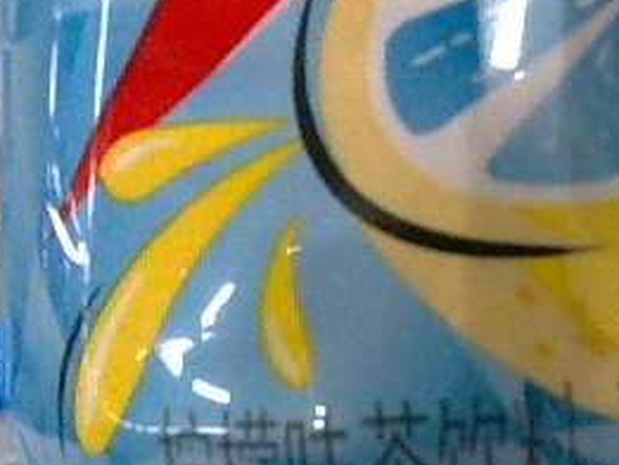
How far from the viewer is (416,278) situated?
0.204ft

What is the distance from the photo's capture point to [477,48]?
2.51 inches

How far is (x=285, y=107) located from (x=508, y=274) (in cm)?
1.9

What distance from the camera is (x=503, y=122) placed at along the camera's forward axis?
0.063m

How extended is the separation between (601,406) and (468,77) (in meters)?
0.024

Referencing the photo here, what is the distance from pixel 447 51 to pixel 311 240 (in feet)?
0.051

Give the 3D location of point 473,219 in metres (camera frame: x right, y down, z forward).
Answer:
(0.011, -0.001, 0.062)

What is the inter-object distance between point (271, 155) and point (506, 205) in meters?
0.016

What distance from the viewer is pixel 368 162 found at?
0.063 m

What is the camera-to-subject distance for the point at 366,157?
6.3cm

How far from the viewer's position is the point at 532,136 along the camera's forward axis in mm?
63

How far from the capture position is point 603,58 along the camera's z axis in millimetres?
65

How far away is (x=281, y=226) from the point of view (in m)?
0.064

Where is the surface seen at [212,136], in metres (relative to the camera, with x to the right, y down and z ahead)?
(-0.007, -0.006, 0.065)

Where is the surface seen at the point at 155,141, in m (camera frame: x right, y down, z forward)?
(-0.011, -0.006, 0.066)

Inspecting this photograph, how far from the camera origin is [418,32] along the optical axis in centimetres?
6.4
